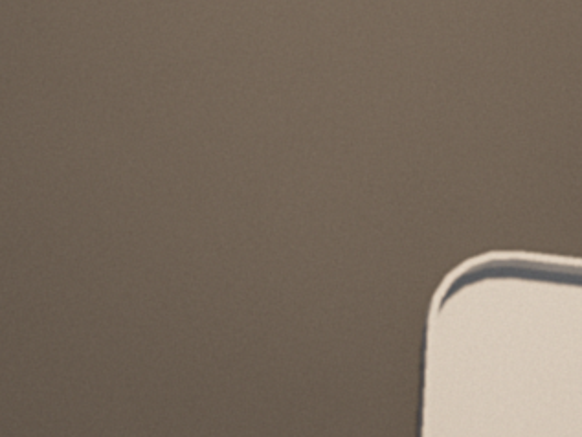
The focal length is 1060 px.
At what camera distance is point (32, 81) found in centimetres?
37.6

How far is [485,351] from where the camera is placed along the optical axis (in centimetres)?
34.4

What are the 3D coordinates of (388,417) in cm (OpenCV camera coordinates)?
(2.9, 6.2, 33.6)

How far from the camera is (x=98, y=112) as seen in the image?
372 mm

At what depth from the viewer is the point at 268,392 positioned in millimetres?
336

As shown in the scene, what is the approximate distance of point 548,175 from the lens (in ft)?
1.225

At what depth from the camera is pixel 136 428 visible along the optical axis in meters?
0.328

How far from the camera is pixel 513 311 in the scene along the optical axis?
1.147 ft

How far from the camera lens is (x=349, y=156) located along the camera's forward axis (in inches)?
14.63

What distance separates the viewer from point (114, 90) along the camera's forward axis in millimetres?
376
